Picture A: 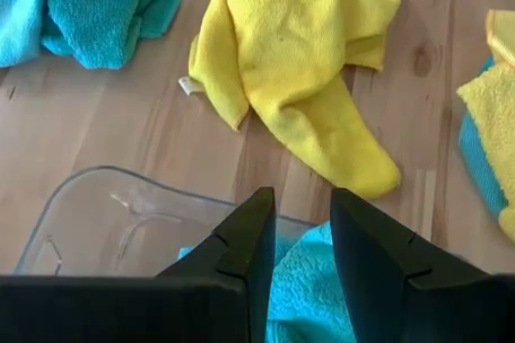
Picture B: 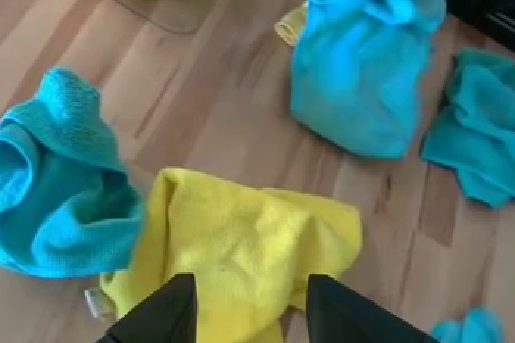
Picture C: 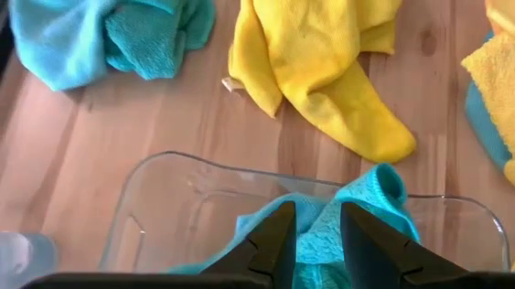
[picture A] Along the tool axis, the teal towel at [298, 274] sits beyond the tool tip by 9.6cm.
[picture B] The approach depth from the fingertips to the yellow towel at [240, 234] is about 22.3cm.
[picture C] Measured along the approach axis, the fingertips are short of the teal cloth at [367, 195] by 8.2cm.
